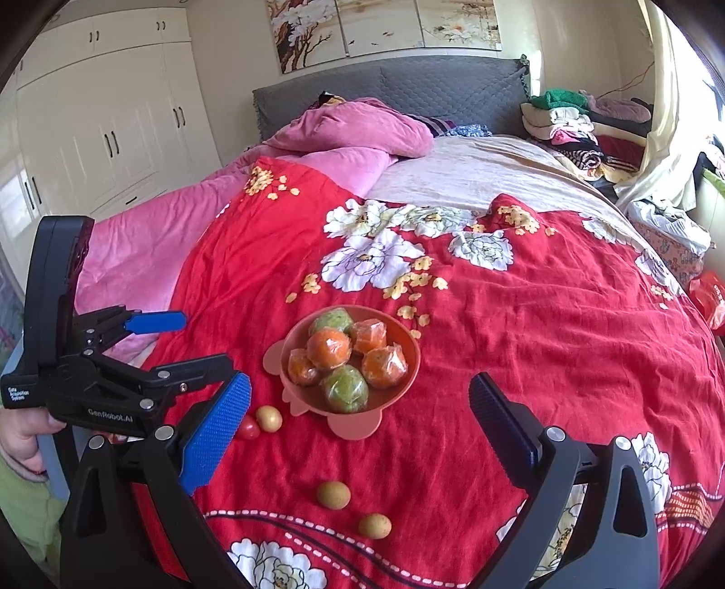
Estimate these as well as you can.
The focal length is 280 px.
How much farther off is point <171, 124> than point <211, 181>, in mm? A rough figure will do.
1227
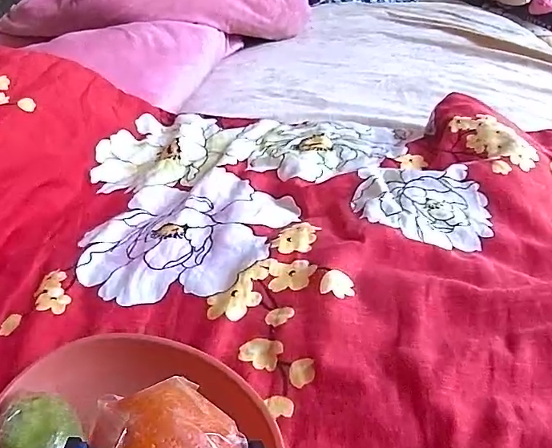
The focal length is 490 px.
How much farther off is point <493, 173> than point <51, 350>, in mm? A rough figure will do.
104
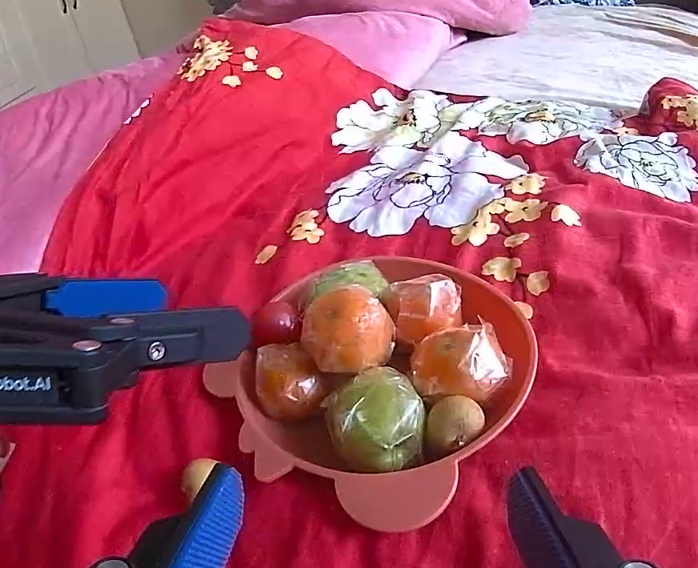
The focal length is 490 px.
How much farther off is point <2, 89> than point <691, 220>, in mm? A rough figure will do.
1542
